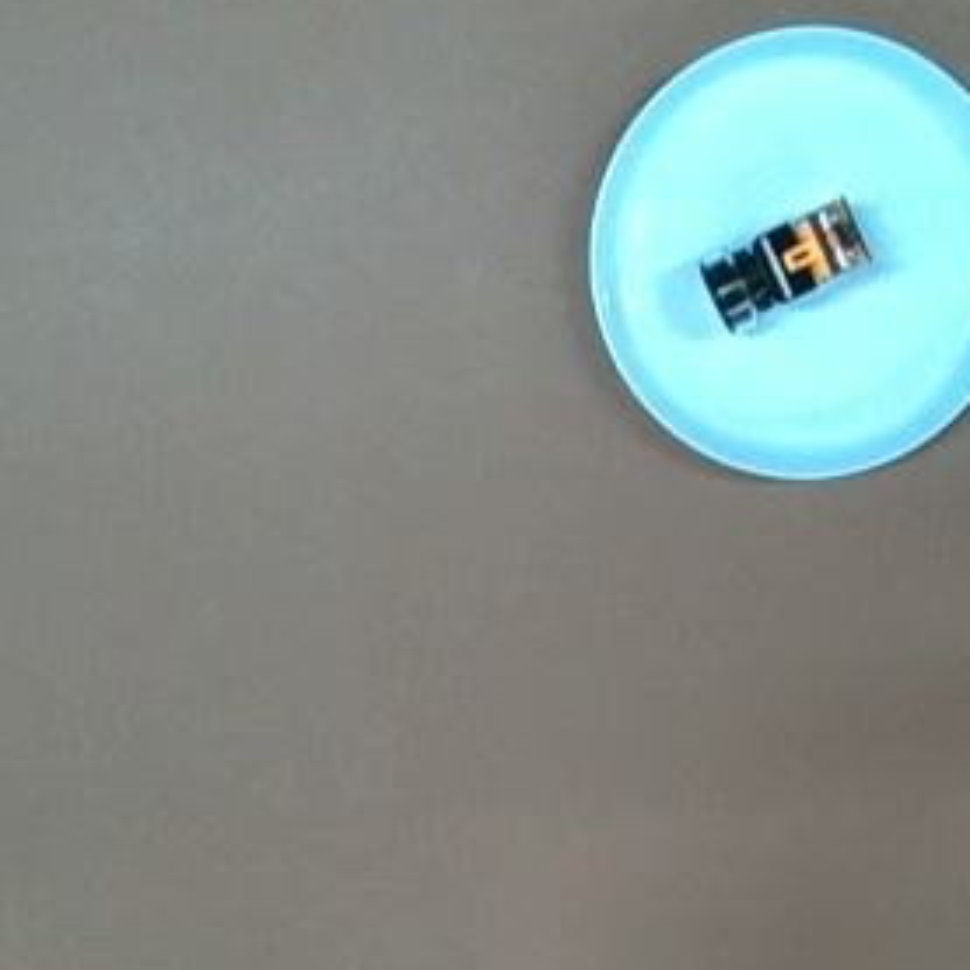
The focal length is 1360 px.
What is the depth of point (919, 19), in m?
0.568
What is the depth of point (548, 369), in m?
0.607
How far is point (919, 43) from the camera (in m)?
0.571
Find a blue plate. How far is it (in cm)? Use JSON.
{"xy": [793, 120], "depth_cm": 57.2}
